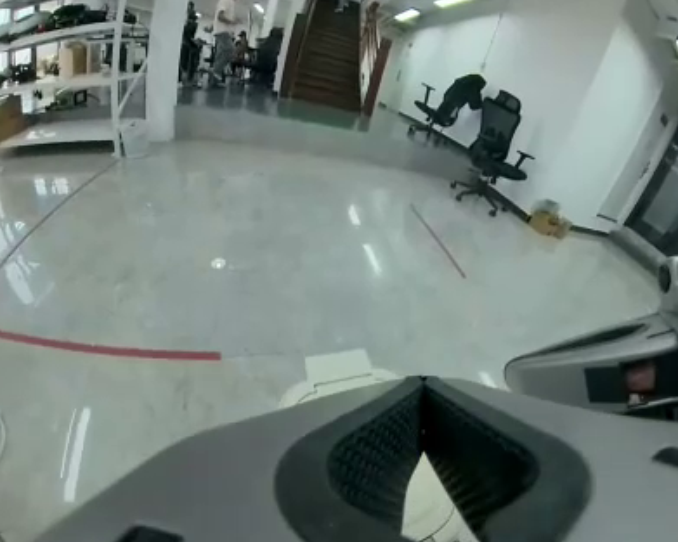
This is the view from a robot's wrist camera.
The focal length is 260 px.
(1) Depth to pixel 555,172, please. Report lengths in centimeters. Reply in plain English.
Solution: Roughly 186 cm.
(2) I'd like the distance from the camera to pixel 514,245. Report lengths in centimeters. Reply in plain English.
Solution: 174 cm or so.
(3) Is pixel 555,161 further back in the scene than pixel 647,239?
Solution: No
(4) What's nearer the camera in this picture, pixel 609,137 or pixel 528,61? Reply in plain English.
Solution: Looks like pixel 609,137.
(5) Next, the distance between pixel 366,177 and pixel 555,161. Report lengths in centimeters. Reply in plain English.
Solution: About 187 cm.
